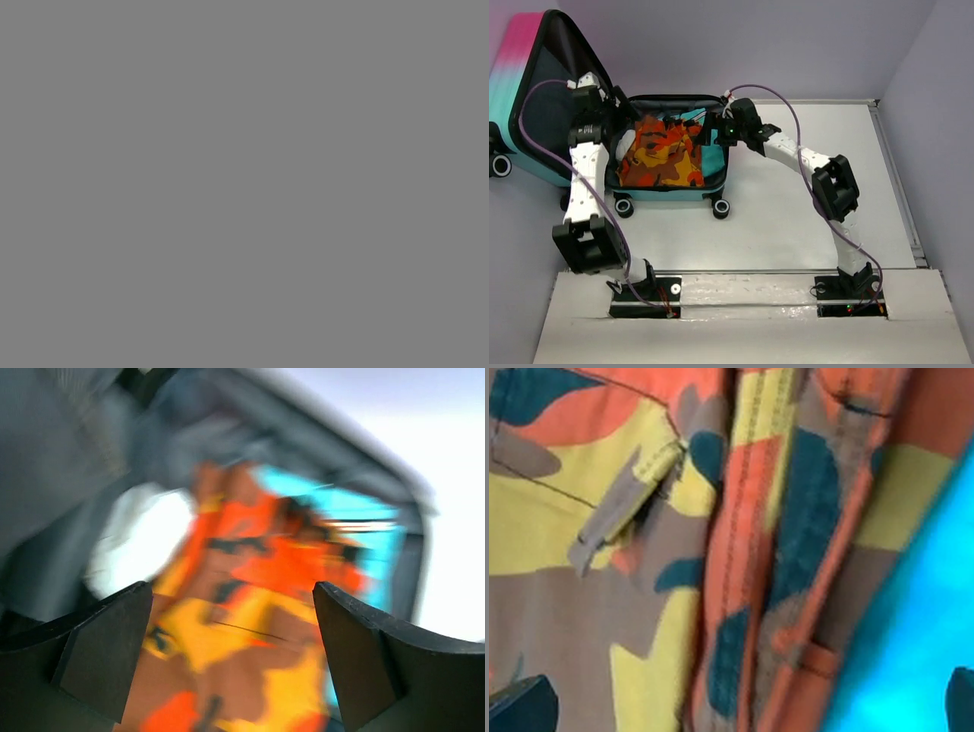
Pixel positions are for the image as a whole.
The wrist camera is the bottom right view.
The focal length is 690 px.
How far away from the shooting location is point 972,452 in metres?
0.173

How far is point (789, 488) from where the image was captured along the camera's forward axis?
182 millimetres

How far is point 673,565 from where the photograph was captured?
212 millimetres

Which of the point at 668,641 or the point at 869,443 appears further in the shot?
the point at 668,641

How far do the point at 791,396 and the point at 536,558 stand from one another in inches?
5.53

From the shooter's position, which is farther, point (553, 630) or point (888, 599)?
point (553, 630)

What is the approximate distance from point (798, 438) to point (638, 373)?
86 millimetres

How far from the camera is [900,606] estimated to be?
0.187 meters

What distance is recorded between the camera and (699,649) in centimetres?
21.1

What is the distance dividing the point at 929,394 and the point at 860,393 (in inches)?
0.91

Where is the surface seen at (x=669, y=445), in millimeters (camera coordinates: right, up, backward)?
(-19, 32, -215)

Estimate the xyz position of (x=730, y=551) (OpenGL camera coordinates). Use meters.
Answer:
(0.000, 0.000, -0.193)

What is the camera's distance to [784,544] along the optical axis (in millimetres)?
183

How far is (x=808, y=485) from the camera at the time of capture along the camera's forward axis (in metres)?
0.176

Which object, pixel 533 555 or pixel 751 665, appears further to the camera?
pixel 533 555

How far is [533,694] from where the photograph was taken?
0.134m
